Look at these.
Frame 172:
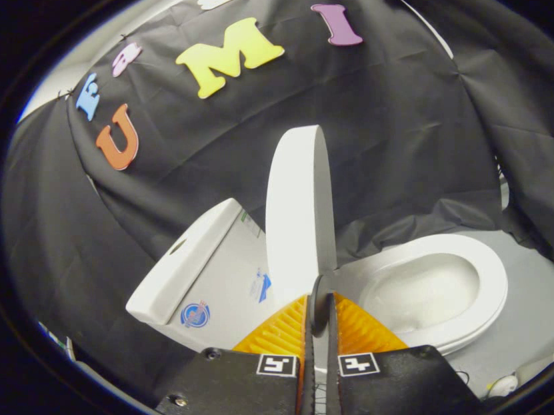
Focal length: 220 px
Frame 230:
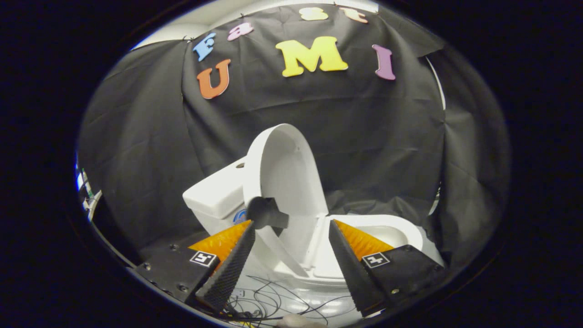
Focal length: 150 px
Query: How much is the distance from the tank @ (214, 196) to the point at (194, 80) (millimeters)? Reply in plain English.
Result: Roughly 1188 mm in a straight line.
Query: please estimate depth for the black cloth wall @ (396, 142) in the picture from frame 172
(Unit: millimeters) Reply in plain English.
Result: The camera is 806 mm from the black cloth wall @ (396, 142) in the picture from frame 172.
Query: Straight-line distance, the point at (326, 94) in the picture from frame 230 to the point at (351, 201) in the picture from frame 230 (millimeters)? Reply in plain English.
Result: About 913 mm, straight-line.
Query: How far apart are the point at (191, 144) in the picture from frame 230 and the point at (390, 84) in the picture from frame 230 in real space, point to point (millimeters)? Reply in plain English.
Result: Close to 1541 mm.
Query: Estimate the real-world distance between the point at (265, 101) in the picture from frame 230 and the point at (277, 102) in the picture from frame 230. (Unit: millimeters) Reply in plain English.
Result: About 74 mm apart.
